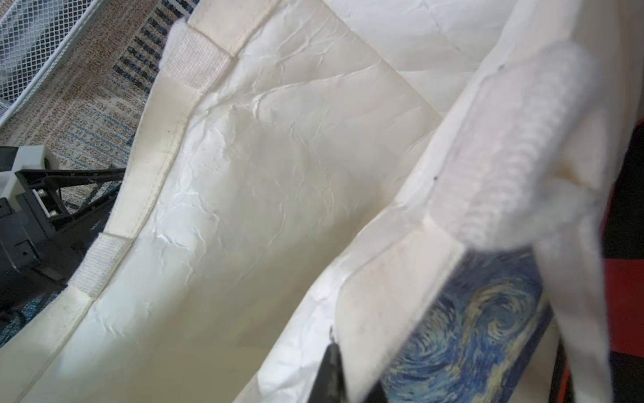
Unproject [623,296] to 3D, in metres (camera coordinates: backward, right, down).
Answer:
(-0.180, 0.198, 0.058)

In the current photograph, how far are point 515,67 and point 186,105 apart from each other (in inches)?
7.53

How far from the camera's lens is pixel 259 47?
0.606ft

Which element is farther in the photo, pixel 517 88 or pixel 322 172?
pixel 322 172

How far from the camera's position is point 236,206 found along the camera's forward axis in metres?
0.237

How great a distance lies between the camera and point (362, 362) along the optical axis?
7.4 cm

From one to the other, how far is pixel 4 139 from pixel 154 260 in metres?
0.346

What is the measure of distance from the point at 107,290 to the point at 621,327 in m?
0.336

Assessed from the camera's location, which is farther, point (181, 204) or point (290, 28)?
point (181, 204)

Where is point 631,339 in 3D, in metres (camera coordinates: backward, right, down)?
(-0.171, 0.193, 0.080)

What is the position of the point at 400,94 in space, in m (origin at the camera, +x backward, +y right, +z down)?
(-0.228, 0.062, -0.079)

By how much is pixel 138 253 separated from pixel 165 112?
90 mm

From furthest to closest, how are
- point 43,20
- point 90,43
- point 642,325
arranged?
1. point 90,43
2. point 43,20
3. point 642,325

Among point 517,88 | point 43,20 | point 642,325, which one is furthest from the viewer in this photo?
point 43,20

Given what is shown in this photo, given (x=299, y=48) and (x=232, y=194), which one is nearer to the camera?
(x=299, y=48)

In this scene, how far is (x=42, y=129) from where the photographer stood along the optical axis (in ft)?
1.348

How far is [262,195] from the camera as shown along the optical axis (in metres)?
0.245

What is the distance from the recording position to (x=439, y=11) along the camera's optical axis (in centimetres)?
14.9

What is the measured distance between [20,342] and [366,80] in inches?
11.01

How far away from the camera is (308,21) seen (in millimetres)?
175

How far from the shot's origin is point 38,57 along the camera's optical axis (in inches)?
13.99

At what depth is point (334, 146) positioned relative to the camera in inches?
10.13

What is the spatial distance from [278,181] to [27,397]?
207 millimetres
